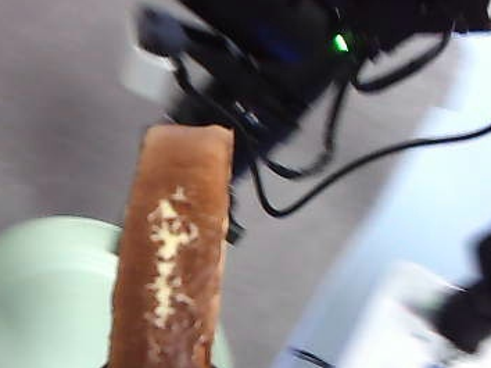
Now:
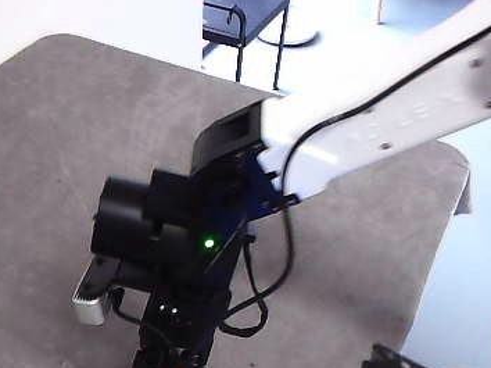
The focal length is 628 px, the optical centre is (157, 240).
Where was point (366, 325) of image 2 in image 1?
[341, 205]
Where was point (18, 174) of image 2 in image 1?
out of view
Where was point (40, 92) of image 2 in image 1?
out of view
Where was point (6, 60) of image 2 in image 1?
out of view
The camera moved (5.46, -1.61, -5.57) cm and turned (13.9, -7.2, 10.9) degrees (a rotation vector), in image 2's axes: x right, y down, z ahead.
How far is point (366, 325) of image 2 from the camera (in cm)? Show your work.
Match in image 1: (341, 205)
Lens distortion: small
Without the rotation = (341, 205) rotated by (-13.9, 7.2, -10.9) degrees = (437, 316)
Disparity in x = 437 − 366 = 71 px
Pixels from centre = 437 − 157 = 280 px
Depth = (focal length × move right − pixels from centre × move ahead) ÷ disparity = (628 × 5.46 − 280 × (-5.57)) ÷ 71 = (3428.88 − (-1559.6)) ÷ 71 = 4988.48 ÷ 71 = 70.3 cm
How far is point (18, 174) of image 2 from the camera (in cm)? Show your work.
Match in image 1: out of view, so can't triangulate
Estimated depth ≈ 88.9 cm
